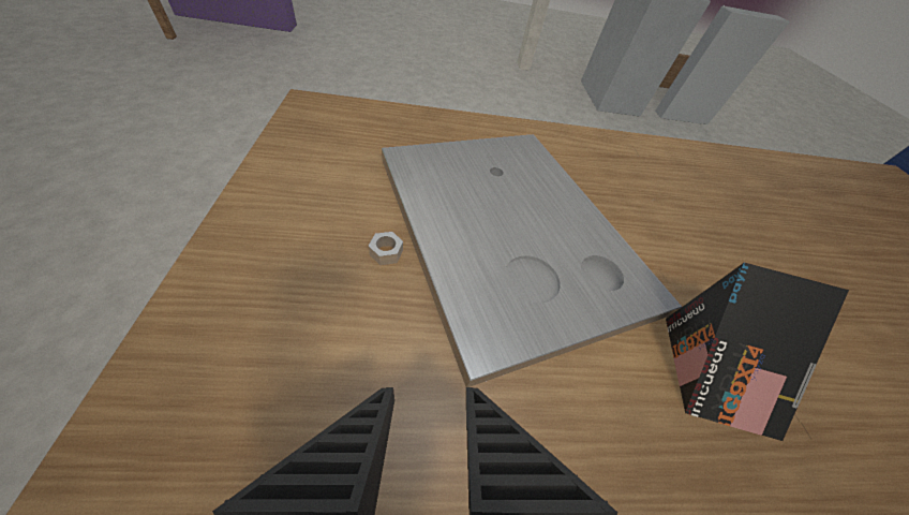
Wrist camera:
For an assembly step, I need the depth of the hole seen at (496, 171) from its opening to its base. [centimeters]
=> 0.6
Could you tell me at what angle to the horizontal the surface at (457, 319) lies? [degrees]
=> 0
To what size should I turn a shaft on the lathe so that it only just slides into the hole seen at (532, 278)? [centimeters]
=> 3.6
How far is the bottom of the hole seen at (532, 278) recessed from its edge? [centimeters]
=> 0.3
